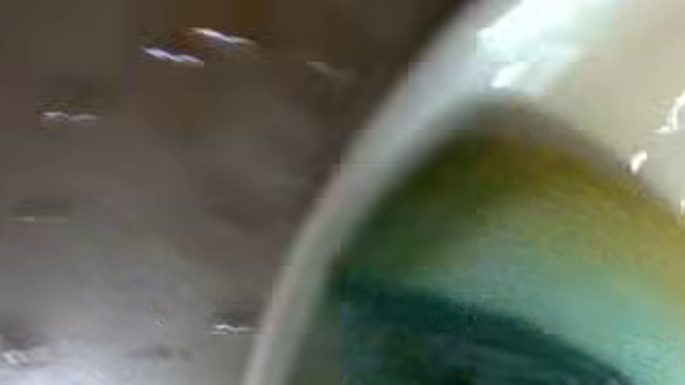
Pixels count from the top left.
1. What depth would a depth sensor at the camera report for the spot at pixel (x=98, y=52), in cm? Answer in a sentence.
The scene depth at the spot at pixel (x=98, y=52) is 9.0 cm.
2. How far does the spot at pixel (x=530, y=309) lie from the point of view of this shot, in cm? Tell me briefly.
The spot at pixel (x=530, y=309) sits 8.6 cm from the camera.
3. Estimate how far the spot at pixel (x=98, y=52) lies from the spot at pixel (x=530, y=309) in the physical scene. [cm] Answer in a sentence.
Between the spot at pixel (x=530, y=309) and the spot at pixel (x=98, y=52), the distance is 6.1 cm.
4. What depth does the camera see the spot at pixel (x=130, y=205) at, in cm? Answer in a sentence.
Seen from the camera, the spot at pixel (x=130, y=205) lies at a depth of 9.7 cm.
